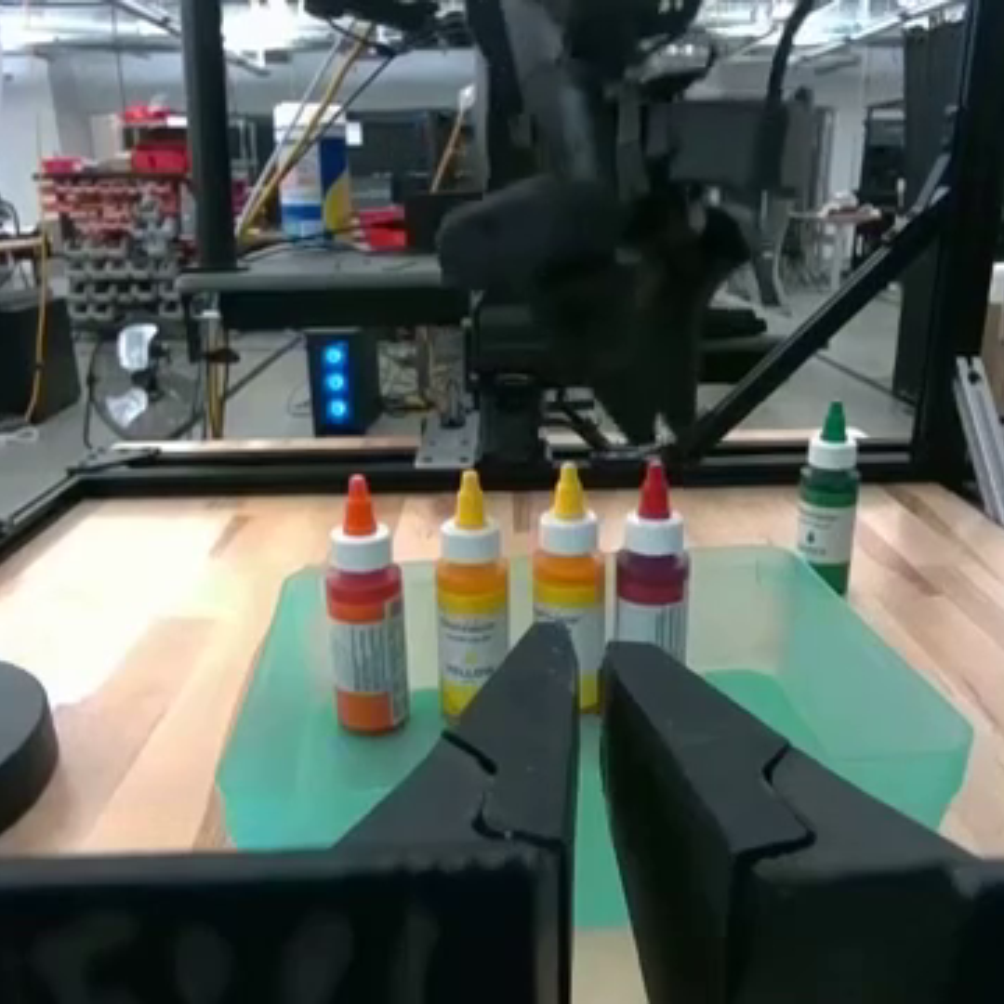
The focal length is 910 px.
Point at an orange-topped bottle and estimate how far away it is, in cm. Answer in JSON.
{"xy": [366, 598], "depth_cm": 42.1}
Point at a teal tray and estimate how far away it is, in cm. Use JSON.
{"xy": [787, 651], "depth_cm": 47.9}
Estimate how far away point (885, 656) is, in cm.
38.4
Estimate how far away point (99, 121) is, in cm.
459.8
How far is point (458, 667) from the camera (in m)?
0.450
